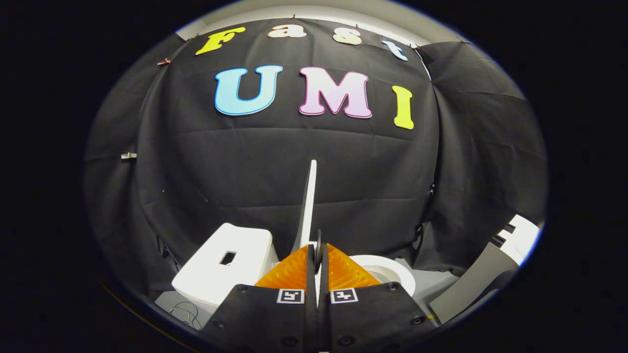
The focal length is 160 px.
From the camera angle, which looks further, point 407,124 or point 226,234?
point 407,124

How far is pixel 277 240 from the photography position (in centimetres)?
81.1

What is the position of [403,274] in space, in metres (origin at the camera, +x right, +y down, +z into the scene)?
(0.325, 0.419, 0.425)

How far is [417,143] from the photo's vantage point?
0.888 m

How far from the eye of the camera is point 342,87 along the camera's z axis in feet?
2.430

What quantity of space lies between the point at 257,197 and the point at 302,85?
72.2cm

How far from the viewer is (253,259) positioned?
13.80 inches

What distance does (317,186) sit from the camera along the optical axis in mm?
811

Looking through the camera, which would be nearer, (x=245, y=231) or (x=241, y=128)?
(x=245, y=231)

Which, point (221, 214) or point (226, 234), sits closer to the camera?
point (226, 234)

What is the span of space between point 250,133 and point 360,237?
94.6cm

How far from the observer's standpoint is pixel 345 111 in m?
0.772

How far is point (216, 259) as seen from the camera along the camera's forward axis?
0.312 m

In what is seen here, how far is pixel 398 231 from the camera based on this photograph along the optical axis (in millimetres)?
1004

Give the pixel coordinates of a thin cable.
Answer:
(190, 309)

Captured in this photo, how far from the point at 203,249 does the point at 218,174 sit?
1.539ft

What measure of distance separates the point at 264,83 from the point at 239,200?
0.718 meters

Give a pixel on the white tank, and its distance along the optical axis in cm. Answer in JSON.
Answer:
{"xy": [221, 270], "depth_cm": 27.3}

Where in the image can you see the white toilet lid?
(309, 196)

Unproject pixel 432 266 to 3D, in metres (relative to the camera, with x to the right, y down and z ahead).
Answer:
(0.953, 0.837, 0.831)
